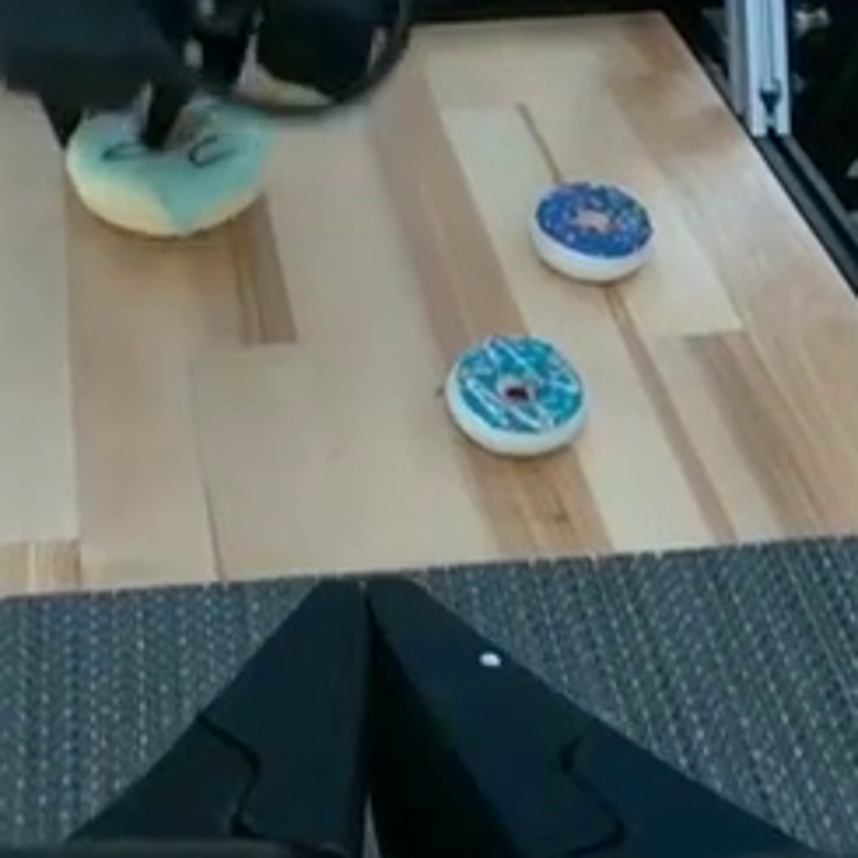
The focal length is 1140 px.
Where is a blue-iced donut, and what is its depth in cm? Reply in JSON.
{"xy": [513, 390], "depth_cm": 40.5}
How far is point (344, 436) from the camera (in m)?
0.410
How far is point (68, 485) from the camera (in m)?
0.394
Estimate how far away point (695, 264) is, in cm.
47.3
